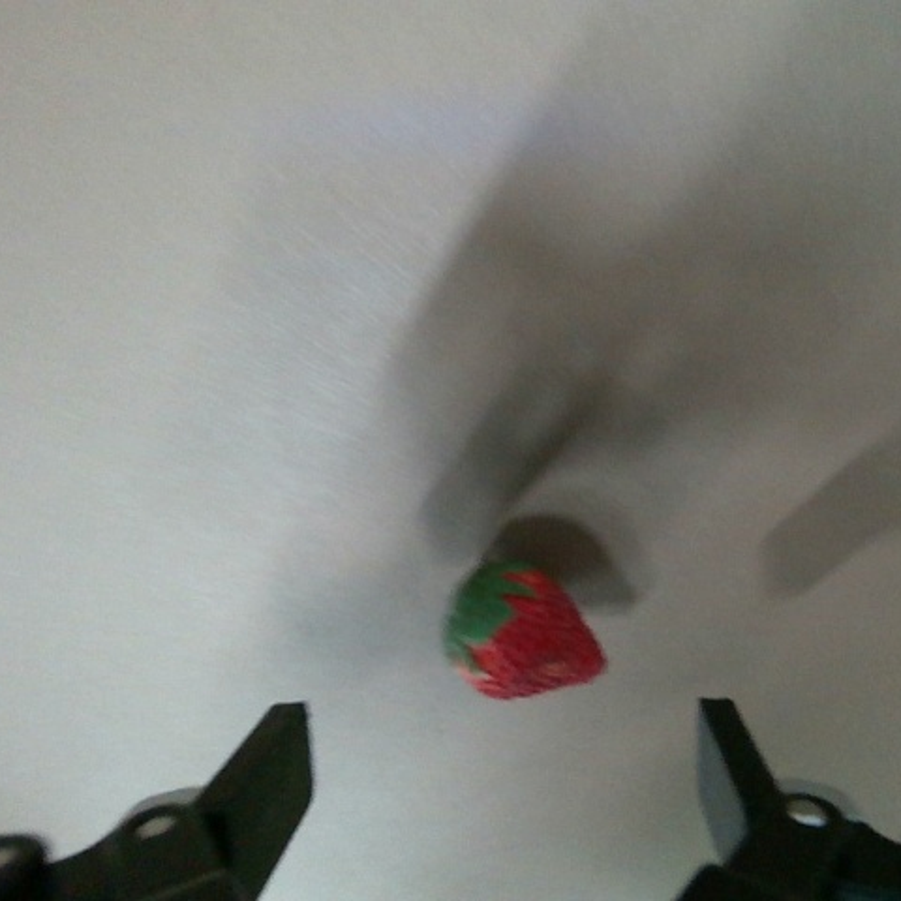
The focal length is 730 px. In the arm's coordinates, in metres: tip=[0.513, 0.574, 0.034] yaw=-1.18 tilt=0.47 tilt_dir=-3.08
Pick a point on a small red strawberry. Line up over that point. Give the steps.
Small red strawberry: at (517, 637)
Going straight down, the gripper lands at: (512, 686)
Offset right in the image ≈ 0.001 m
Offset up in the image ≈ 0.013 m
Image right, in the arm's axes = (cos(yaw), sin(yaw)) = (cos(-1.18), sin(-1.18)) = (0.381, -0.925)
Image up, in the arm's axes = (-sin(yaw), cos(yaw)) = (0.925, 0.381)
Move = offset right · image right + offset up · image up = 0.001 · (0.381, -0.925) + 0.013 · (0.925, 0.381) = (0.012, 0.004) m
New position = tip + move = (0.513, 0.574) + (0.012, 0.004) = (0.525, 0.578) m
Distance to move = √(0.012² + 0.004²) = 0.013 m
Lined up to begin with (within 0.02 m)? 0.013 < 0.02, so yes
